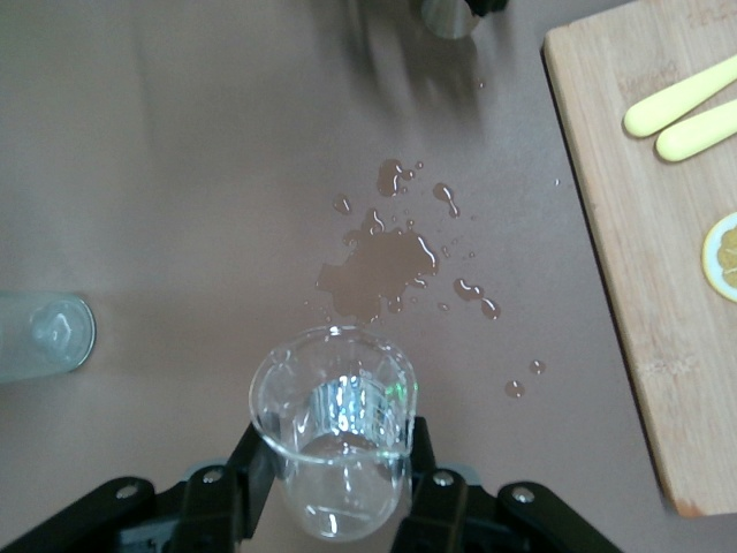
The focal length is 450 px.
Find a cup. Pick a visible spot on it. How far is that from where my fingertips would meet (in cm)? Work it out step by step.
Where the fingertips would meet: at (342, 440), depth: about 16.4 cm
Cup: at (47, 327), depth: about 34.9 cm
Forward = object depth - fingertip depth = 34.9 - 16.4 = 18.5 cm
Right of the fingertips: about -24.5 cm
Down from the fingertips: about -2.1 cm
Distance = sqrt(forward^2 + right^2 + down^2) = sqrt(18.5^2 + (-24.5)^2 + (-2.1)^2) = 30.8 cm
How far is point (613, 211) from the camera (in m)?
0.291
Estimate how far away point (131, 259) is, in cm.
38.5
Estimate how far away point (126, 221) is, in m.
0.389
